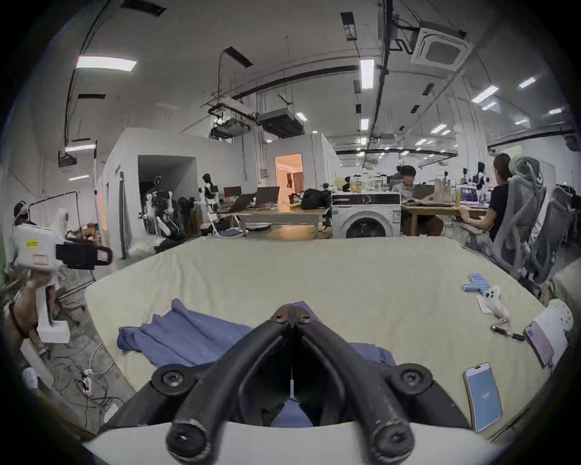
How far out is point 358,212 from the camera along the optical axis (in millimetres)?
1329

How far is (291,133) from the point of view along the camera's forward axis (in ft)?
18.95

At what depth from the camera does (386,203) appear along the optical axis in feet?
4.04

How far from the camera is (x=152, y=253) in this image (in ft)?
8.55

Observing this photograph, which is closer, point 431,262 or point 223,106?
point 431,262

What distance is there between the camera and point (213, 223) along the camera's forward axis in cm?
224.1

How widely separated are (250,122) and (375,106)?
459.6 centimetres

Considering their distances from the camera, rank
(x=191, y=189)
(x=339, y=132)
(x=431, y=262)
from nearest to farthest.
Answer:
1. (x=431, y=262)
2. (x=191, y=189)
3. (x=339, y=132)

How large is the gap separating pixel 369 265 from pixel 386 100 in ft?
29.83

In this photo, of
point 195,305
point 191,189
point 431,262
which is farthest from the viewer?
point 191,189

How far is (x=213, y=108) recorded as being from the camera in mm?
3799

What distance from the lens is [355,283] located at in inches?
21.39

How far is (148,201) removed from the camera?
2347 millimetres

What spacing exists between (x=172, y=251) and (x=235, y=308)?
0.90 meters

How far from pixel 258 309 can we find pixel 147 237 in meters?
3.99

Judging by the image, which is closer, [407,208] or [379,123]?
[407,208]

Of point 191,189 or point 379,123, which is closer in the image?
point 191,189

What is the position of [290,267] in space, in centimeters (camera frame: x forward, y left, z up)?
(73.2, -0.3, -14.8)

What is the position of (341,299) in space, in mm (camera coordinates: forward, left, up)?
(466, -151, -195)

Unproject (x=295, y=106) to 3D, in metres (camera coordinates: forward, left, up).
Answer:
(6.697, -0.257, 5.925)

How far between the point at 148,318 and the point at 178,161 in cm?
551.6

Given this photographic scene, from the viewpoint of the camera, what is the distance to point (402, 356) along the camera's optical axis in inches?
9.12

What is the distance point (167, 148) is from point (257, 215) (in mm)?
4322
